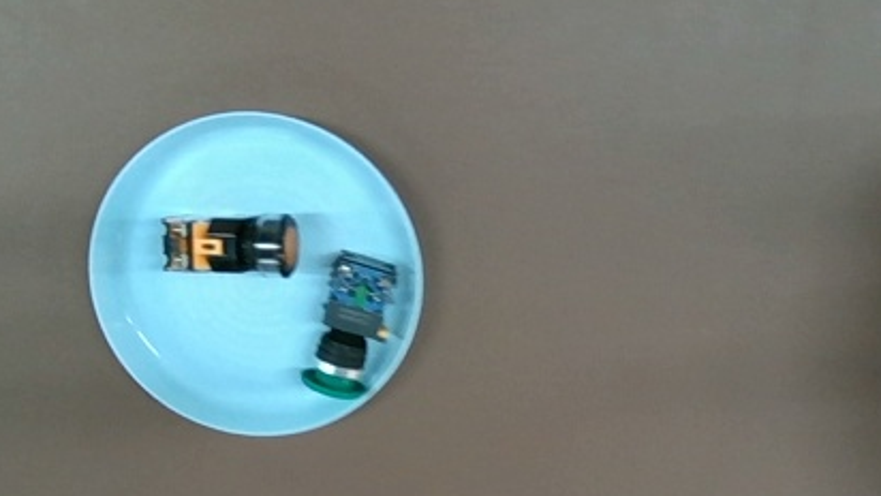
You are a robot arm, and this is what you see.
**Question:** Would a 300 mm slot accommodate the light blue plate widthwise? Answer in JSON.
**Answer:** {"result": true}

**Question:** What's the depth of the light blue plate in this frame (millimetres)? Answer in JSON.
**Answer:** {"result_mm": 491}

